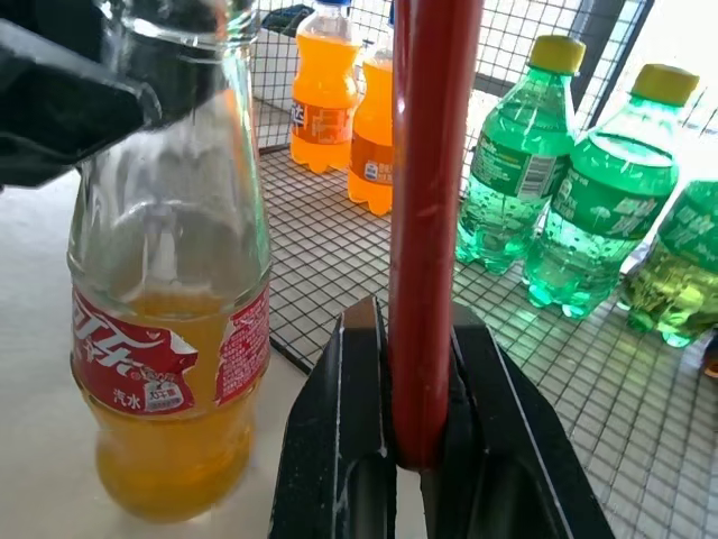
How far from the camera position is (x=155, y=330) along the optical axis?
0.123 meters

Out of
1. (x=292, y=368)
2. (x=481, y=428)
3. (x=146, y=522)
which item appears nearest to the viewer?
(x=481, y=428)

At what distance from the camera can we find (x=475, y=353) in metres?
0.072

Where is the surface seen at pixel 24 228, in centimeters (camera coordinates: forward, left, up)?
(30.4, 23.0, 2.8)

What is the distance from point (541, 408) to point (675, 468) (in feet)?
0.774

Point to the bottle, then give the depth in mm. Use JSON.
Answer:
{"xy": [169, 303], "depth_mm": 122}

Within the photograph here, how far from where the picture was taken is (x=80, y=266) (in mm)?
121

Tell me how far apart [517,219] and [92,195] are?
28.5 centimetres

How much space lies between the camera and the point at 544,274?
32.3 cm

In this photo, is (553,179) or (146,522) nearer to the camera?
(146,522)

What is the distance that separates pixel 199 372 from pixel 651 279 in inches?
12.05

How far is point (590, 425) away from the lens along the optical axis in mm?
247

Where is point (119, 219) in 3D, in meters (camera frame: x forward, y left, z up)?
(0.113, 0.061, 0.013)

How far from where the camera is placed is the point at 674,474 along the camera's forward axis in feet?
0.749

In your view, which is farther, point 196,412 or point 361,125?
point 361,125

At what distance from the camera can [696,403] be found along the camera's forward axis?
27.7 cm

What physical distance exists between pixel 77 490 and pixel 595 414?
10.40 inches

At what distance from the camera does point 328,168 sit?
0.476 metres
